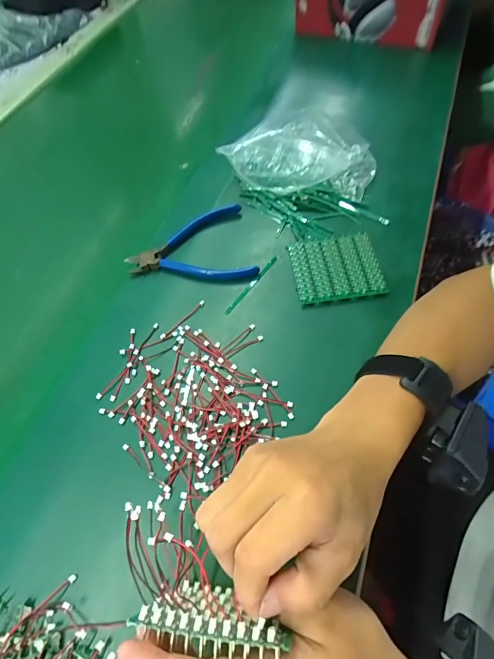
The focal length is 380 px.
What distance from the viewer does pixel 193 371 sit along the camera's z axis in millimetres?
355

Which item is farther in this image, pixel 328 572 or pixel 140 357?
pixel 140 357

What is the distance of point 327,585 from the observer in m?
0.19

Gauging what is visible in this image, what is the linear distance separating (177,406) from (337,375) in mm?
147

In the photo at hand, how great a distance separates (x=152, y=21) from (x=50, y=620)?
1.14 m

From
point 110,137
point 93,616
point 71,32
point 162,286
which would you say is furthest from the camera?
point 110,137

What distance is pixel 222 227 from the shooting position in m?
0.45

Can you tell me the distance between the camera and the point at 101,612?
0.28m

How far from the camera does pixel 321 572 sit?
0.626ft

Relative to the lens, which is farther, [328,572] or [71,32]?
[71,32]

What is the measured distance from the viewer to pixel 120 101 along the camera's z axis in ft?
3.72

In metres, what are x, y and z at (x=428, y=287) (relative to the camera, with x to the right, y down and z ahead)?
(0.385, -0.090, 0.803)

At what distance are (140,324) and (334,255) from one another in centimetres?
21.8

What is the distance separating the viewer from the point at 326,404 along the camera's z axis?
0.33 m

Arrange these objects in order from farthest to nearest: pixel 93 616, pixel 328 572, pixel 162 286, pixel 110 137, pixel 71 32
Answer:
pixel 110 137 > pixel 71 32 > pixel 162 286 > pixel 93 616 > pixel 328 572

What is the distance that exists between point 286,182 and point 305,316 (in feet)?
0.59

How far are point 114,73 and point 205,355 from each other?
3.472ft

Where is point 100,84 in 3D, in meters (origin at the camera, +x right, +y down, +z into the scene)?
(-0.416, -0.696, 1.076)

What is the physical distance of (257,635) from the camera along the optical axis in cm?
18.5

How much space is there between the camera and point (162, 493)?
303mm

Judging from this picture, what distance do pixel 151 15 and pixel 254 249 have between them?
0.82 metres

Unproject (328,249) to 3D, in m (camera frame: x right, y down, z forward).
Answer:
(0.089, -0.088, 0.416)

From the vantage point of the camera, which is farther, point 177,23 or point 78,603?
point 177,23
